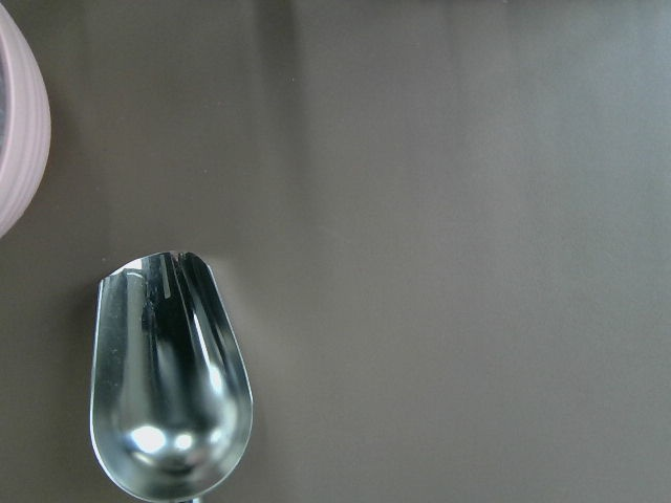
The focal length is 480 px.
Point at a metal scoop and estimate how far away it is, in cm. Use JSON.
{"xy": [169, 389], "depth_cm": 29.3}
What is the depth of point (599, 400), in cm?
32.8
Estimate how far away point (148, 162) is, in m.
0.315
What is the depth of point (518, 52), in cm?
31.7
